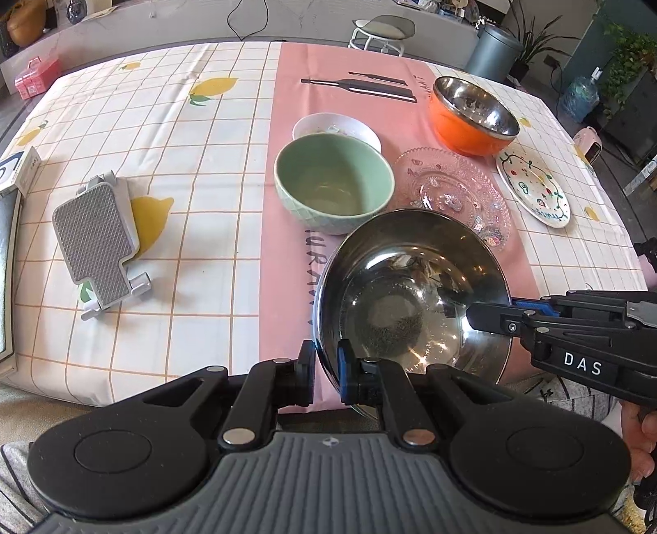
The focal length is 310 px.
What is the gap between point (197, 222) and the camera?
25.5 cm

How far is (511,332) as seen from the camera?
155mm

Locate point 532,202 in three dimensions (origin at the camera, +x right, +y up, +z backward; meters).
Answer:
(0.279, 0.099, -0.346)

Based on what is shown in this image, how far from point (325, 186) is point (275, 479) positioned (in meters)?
0.261

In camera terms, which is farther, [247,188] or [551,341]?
[247,188]

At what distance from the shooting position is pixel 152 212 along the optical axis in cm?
25.1

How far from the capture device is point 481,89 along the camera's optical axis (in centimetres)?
34.0

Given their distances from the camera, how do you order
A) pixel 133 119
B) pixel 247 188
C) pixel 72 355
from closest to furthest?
pixel 72 355 < pixel 247 188 < pixel 133 119

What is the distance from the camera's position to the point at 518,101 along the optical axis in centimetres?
53.0

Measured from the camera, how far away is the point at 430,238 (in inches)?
7.42

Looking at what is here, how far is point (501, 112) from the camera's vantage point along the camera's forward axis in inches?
13.34

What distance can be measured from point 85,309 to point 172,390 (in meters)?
0.191

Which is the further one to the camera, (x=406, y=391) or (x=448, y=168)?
(x=448, y=168)

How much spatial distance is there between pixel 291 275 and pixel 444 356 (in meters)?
0.134

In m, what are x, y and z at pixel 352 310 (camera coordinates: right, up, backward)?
(0.014, -0.022, -0.184)

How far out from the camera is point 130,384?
0.185 metres

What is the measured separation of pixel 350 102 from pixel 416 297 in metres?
0.308

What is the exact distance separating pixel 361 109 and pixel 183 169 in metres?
0.240

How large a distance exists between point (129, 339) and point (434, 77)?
620 mm

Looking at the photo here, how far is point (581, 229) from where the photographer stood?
36.3cm

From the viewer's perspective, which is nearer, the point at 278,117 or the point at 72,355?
the point at 72,355

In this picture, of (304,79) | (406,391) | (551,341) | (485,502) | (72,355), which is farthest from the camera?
(304,79)

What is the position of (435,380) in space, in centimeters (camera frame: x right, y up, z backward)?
(3.2, -3.3, -8.6)
